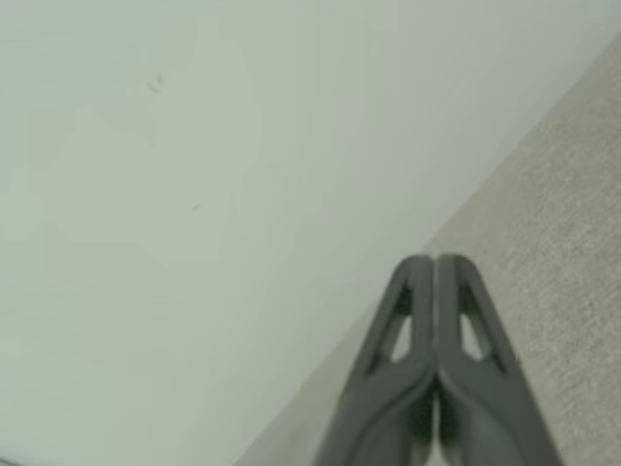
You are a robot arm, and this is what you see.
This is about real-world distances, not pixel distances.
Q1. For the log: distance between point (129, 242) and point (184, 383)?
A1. Point (129, 242) and point (184, 383) are 220 millimetres apart.

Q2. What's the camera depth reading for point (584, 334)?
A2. Relative to the camera, point (584, 334) sits at a depth of 262 millimetres.

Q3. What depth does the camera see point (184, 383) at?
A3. The depth of point (184, 383) is 901 millimetres.

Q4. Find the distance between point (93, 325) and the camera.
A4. The z-distance from the camera to point (93, 325) is 865 millimetres.

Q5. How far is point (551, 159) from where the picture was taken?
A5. In camera coordinates, point (551, 159) has a depth of 382 millimetres.

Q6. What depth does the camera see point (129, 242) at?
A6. Point (129, 242) lies at roughly 785 millimetres from the camera.

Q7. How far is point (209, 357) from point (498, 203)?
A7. The estimated distance from point (498, 203) to point (209, 357) is 538 millimetres.

